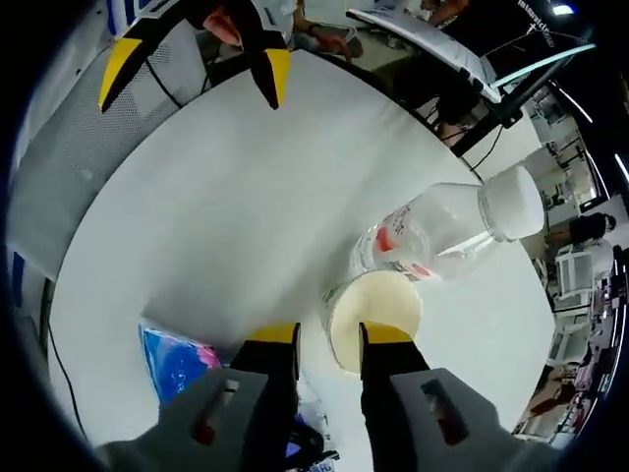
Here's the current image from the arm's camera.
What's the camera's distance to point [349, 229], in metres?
0.221

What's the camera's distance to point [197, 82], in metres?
0.211

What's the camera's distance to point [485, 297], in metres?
0.246

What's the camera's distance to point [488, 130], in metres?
0.321

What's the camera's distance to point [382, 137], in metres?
0.275

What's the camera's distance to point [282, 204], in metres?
0.211

